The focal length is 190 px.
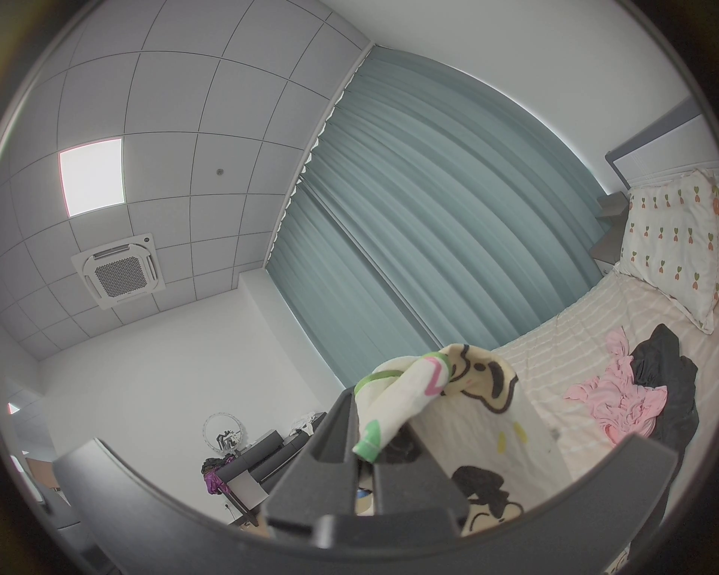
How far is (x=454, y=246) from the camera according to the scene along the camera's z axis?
1309 millimetres

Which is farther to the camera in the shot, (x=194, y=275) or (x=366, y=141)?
(x=194, y=275)

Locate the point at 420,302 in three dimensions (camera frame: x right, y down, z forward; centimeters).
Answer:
(51.7, 12.8, 158.6)

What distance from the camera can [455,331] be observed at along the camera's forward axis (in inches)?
57.57

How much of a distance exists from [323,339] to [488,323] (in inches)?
78.72

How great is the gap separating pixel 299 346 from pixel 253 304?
0.950m

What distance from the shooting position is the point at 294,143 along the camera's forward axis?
5.561ft

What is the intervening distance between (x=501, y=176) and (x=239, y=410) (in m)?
3.497

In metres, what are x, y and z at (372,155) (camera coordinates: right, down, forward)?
(0.114, -1.143, 1.478)

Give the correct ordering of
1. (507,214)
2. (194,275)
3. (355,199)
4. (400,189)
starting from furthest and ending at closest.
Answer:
1. (194,275)
2. (355,199)
3. (400,189)
4. (507,214)

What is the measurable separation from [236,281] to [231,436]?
228.1cm

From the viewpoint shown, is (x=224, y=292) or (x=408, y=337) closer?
(x=408, y=337)

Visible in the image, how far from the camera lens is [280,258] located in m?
2.757

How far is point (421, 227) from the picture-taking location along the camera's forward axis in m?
1.420

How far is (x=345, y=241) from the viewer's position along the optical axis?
6.266 ft

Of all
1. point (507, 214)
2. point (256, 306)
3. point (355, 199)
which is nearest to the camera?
point (507, 214)

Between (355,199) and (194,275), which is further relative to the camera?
(194,275)

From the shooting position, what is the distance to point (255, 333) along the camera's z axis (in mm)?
2680

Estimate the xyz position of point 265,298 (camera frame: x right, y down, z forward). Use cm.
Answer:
(-144.0, 17.7, 279.4)

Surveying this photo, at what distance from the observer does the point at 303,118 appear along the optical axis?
1.507 m

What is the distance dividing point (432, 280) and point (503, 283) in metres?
0.531

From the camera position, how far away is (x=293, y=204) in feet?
7.456

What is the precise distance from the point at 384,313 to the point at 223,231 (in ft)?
6.849
